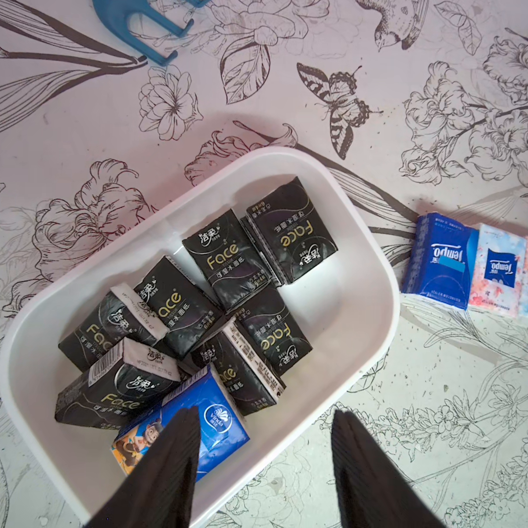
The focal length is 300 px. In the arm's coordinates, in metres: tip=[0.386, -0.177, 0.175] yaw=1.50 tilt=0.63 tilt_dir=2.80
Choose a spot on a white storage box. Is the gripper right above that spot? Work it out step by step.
White storage box: at (341, 301)
Spot straight below the gripper: (237, 360)
Error right in the picture ≈ 0.097 m
Error up in the picture ≈ 0.038 m
Picture right, in the arm's axes = (cos(yaw), sin(yaw)) = (cos(1.50), sin(1.50)) = (0.071, 0.997)
Picture up, in the arm's axes = (-sin(yaw), cos(yaw)) = (-0.997, 0.071)
Move = error right * picture right + error up * picture up = 0.097 * (0.071, 0.997) + 0.038 * (-0.997, 0.071) = (-0.031, 0.099) m
Target = tip + move = (0.386, -0.177) + (-0.031, 0.099) = (0.355, -0.078) m
Length of the move = sqrt((-0.031)^2 + 0.099^2) = 0.104 m
Lined up (within 0.02 m)? 0.104 >= 0.02, so no
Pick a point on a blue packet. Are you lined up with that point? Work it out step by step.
Blue packet: at (438, 276)
Spot straight below the gripper: (237, 360)
Error right in the picture ≈ 0.175 m
Error up in the picture ≈ 0.058 m
Picture right, in the arm's axes = (cos(yaw), sin(yaw)) = (cos(1.50), sin(1.50)) = (0.071, 0.997)
Picture up, in the arm's axes = (-sin(yaw), cos(yaw)) = (-0.997, 0.071)
Move = error right * picture right + error up * picture up = 0.175 * (0.071, 0.997) + 0.058 * (-0.997, 0.071) = (-0.045, 0.179) m
Target = tip + move = (0.386, -0.177) + (-0.045, 0.179) = (0.341, 0.002) m
Length of the move = sqrt((-0.045)^2 + 0.179^2) = 0.185 m
Lined up (within 0.02 m)? 0.185 >= 0.02, so no
